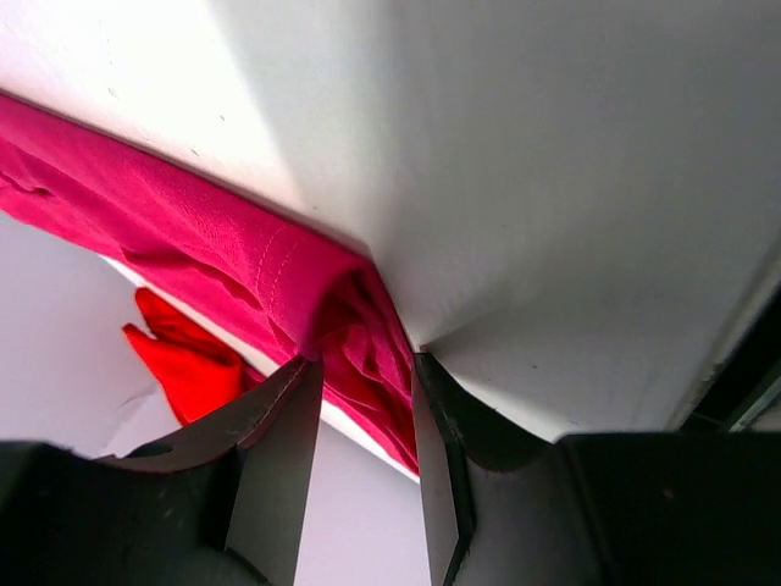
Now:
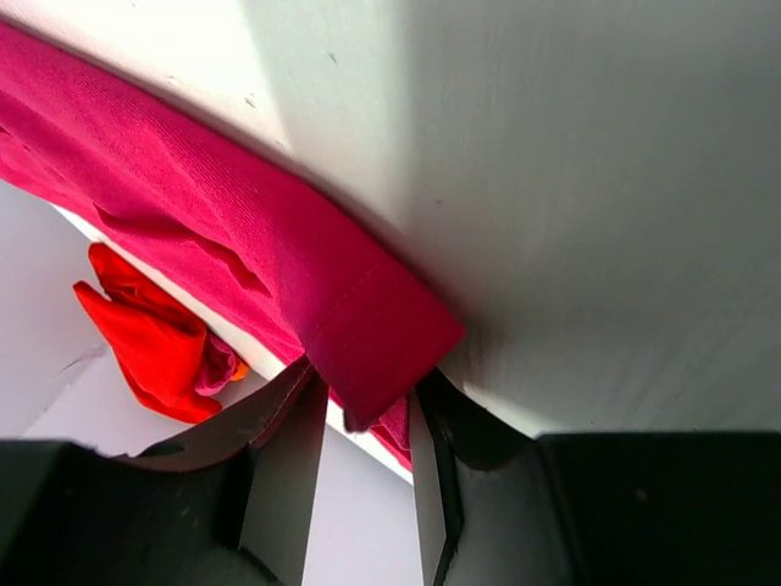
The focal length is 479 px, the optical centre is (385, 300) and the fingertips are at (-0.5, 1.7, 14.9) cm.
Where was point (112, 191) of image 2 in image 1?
[130, 232]
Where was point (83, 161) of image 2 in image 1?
[105, 210]
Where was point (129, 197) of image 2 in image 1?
[144, 236]
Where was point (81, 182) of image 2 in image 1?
[108, 228]
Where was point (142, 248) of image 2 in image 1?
[160, 279]
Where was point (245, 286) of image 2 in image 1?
[237, 297]
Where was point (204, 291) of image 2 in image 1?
[210, 310]
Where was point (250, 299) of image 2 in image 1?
[247, 313]
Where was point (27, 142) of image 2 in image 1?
[68, 201]
